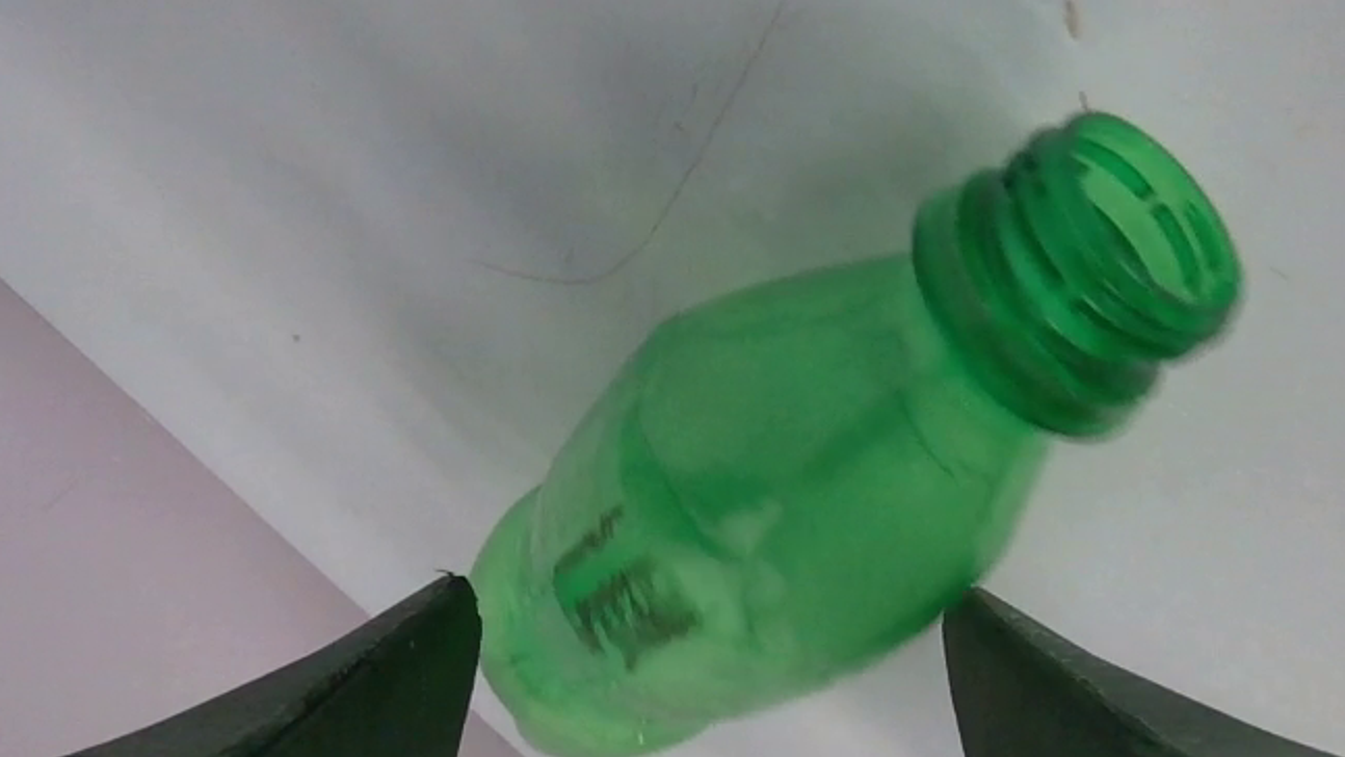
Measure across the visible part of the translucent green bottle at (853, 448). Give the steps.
Actual size ~ 5.3 cm
Edges: (770, 281), (939, 618)
Size in the image = sqrt((939 - 770)**2 + (618 - 281)**2) = 377 px
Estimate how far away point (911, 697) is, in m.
0.21
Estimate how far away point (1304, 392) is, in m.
0.12
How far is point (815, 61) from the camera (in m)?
0.12
